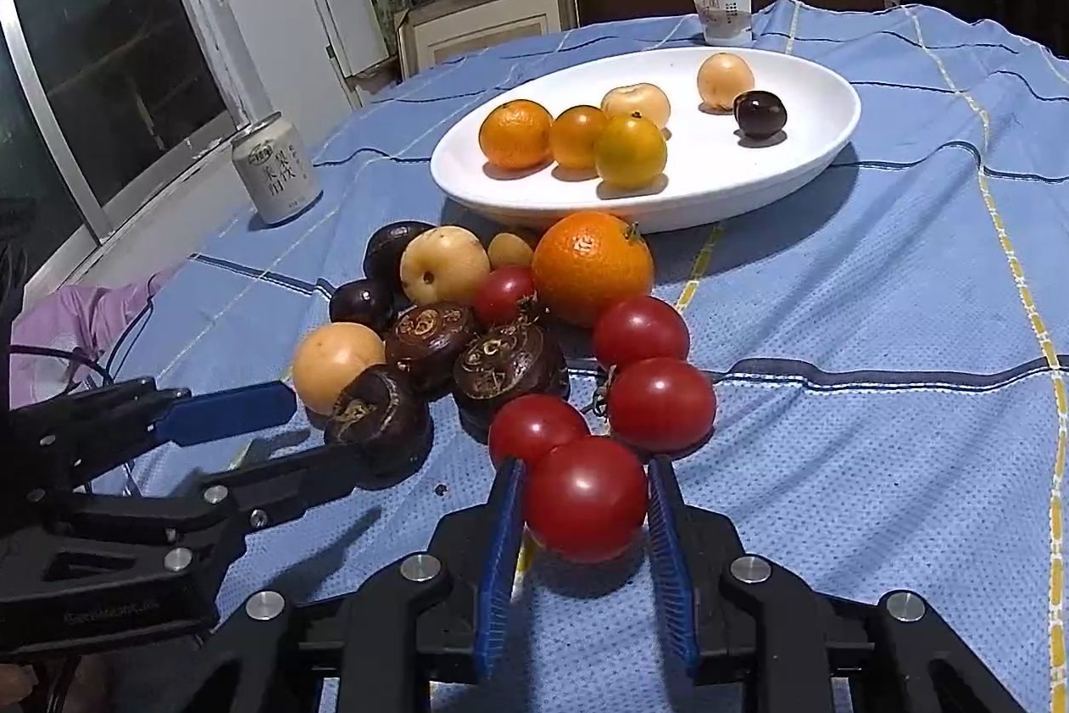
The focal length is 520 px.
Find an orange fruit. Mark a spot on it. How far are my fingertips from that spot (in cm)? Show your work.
Where the fingertips would meet: at (591, 483), depth ≈ 12.9 cm
Orange fruit: at (591, 260), depth ≈ 18.0 cm
Ahead = object depth - fingertip depth = 18.0 - 12.9 = 5.1 cm
Right of the fingertips ≈ 0.0 cm
Down from the fingertips ≈ -6.4 cm
Total distance = √(ahead² + right² + down²) = √(5.1² + 0.0² + (-6.4)²) = 8.2 cm
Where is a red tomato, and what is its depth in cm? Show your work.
Pixel: (586, 493)
Edge pixels: (586, 438), (586, 562)
Size in the image = 562 - 438 = 124 px
True size ≈ 2.9 cm
Depth = focal length × true size / size in the image = 520 × 2.9 / 124 = 12.2 cm
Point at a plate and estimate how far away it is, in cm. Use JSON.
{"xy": [709, 160], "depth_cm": 27.1}
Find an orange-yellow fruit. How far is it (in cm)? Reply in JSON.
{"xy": [576, 126], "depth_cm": 26.8}
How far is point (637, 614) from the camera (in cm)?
11.8
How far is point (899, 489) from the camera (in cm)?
12.4
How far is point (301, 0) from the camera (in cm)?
114.5
